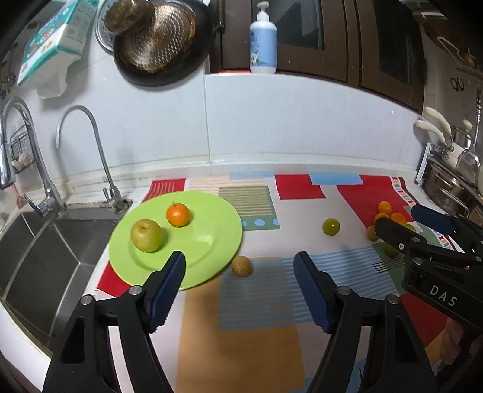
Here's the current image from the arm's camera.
How far should the jaws open to grab the small tan fruit? Answer in a sentence.
Answer: To fit around the small tan fruit, the fingers should spread 2.8 centimetres.
Who is nearer to the camera, the green plate or the yellow-green apple? Answer in a sentence.
Answer: Of the green plate and the yellow-green apple, the one in front from the camera's view is the yellow-green apple.
Please tell me the depth of the orange as seen from the camera. Answer in a sentence.
Answer: The z-distance from the camera to the orange is 28.7 centimetres.
